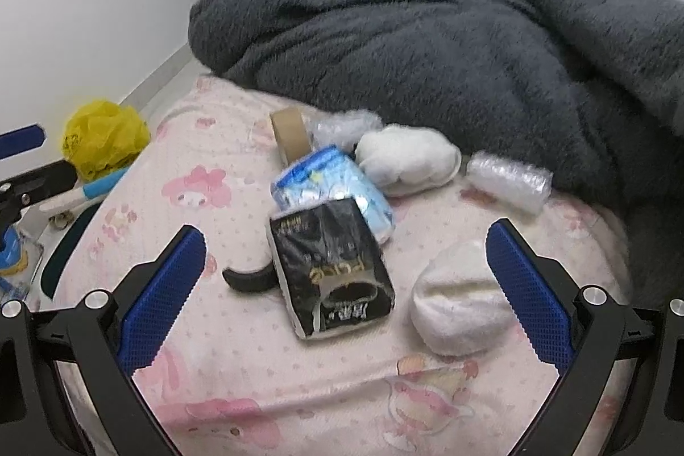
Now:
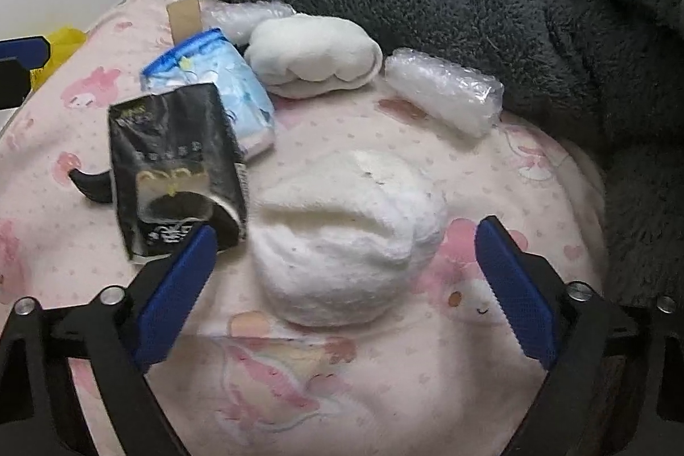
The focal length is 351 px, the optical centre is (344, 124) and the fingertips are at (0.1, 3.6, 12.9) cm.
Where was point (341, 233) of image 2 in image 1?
[483, 293]
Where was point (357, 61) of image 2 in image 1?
[447, 166]
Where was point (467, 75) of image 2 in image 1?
[528, 171]
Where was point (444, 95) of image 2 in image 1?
[512, 187]
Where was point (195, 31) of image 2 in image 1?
[311, 145]
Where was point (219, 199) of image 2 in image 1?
[379, 284]
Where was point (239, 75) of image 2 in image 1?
[363, 186]
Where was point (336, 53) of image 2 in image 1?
[432, 162]
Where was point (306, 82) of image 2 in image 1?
[409, 185]
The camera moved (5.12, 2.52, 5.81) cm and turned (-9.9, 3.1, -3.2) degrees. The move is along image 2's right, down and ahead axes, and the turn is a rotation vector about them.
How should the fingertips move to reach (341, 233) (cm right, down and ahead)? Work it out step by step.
Match in image 1: (483, 293)
Lens distortion: too large to triangulate
Depth ≈ 9.1 cm
Right of the camera = (x - centre x) · depth / focal length = (341 - 344) · 9.1 / 351 = -0.1 cm
Down from the camera = (y - centre y) · depth / focal length = (233 - 124) · 9.1 / 351 = 2.8 cm
From the fingertips = (right, down, depth) - fingertips = (-0.1, 2.8, 9.1) - (0.1, 3.6, 12.9) = (-0.2, -0.8, -3.8) cm
Is that point where the fingertips would close? maybe
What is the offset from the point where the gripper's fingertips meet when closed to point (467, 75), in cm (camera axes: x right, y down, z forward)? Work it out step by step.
Match in image 1: (528, 171)
Lens distortion: too large to triangulate
Depth ≈ 16.3 cm
Right of the camera ≈ 6.0 cm
Down from the camera ≈ -2.4 cm
From the fingertips = (right, down, depth) - fingertips = (6.0, -2.4, 16.3) - (0.1, 3.6, 12.9) = (5.9, -6.0, 3.4) cm
Is that point where the fingertips would close? no
